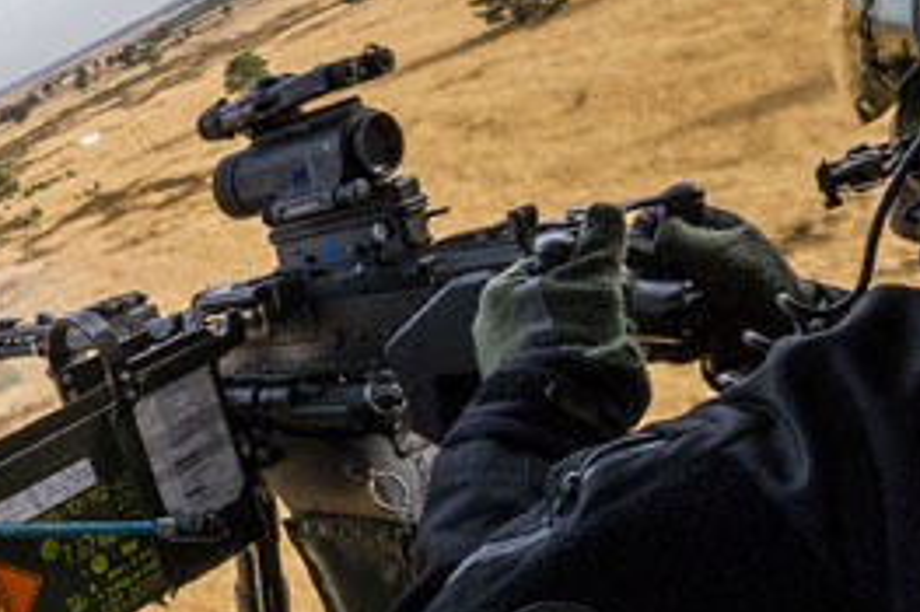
- What would you say the width of the green and black glove at column 561, row 302 is (mm)?
- 94 mm
- How long would a straight line from the green and black glove at column 561, row 302 to the helmet visor at column 883, row 36 be (mm)?
- 230 mm
- How far away does the green and black glove at column 561, row 302 sit from the point where this was shot (mm)?
- 682 mm
